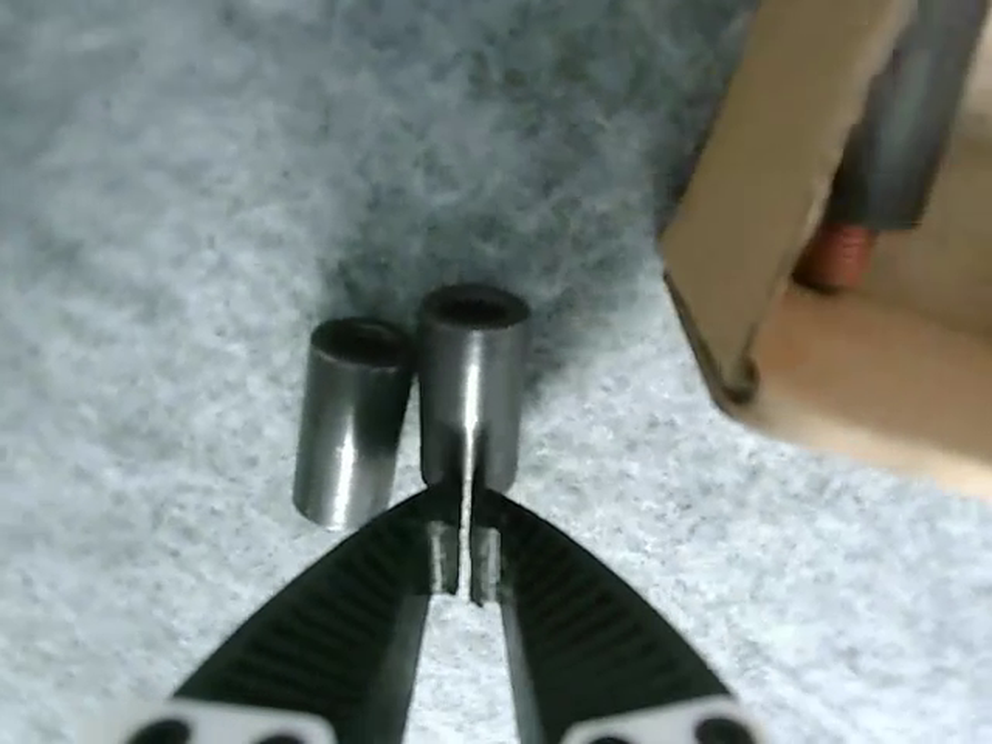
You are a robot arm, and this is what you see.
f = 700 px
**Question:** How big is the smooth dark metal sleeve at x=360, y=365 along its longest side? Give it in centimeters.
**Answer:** approx. 3.7 cm

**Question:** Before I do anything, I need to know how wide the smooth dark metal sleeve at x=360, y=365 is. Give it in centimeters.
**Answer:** approx. 1.7 cm

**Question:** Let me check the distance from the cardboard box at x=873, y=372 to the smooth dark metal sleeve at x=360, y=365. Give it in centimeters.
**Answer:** approx. 7.3 cm

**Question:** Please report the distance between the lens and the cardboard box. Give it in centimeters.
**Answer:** approx. 8.0 cm

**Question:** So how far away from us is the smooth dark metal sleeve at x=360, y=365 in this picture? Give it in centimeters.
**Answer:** approx. 11.1 cm

